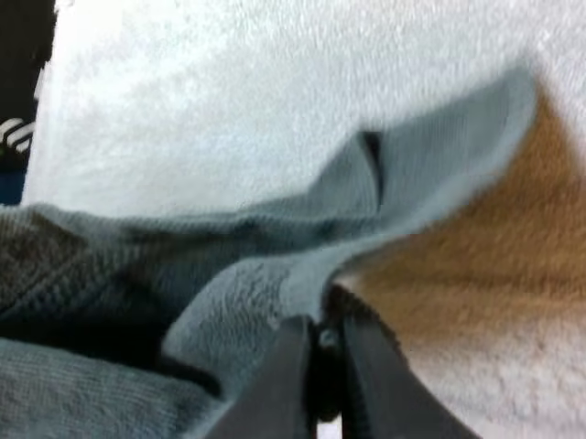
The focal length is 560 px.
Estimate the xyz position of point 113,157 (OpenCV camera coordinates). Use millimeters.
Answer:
(-191, -72, 576)

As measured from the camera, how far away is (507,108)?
28.7cm

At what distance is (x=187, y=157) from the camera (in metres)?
0.493

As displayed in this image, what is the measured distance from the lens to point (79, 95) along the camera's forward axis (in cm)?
65.5

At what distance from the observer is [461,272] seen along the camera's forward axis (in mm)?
291

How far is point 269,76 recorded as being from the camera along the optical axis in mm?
442

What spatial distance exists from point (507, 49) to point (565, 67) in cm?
3.5

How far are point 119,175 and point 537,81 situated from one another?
40.5 centimetres

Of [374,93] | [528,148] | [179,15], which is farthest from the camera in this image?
[179,15]

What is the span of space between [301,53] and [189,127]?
13.3 centimetres

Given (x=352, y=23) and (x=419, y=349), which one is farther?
(x=352, y=23)

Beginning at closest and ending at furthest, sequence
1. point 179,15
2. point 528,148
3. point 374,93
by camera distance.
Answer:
1. point 528,148
2. point 374,93
3. point 179,15

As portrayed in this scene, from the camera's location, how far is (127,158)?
0.558 m

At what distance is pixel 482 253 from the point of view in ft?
0.939

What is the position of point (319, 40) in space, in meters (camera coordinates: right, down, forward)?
(0.014, -0.138, 0.412)

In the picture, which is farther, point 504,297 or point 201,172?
point 201,172

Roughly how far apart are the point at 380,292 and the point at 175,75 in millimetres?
324

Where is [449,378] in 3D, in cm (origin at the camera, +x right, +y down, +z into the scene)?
(7.9, 8.0, 29.6)

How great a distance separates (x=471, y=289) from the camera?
28.7 cm

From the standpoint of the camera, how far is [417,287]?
304mm

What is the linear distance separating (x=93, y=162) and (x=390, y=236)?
406mm

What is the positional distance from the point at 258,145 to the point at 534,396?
26.3cm

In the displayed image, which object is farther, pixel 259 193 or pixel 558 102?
pixel 259 193
